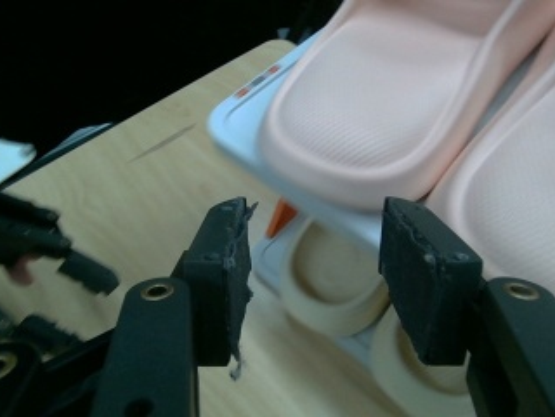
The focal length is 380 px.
I need to know: is the pink slippers near <403, 112> over 0.37m from the camera? -> no
Find any cream slippers and give the pixel. -> <335, 278>
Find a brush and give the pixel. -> No brush in view, so I can't say.
Estimate how far the spot at <375, 165> lies from the spot at <254, 219> in the physical scene. Report lengths in m. Answer in a sentence. -> From the spot at <254, 219> to the spot at <375, 165> it is 0.211m.
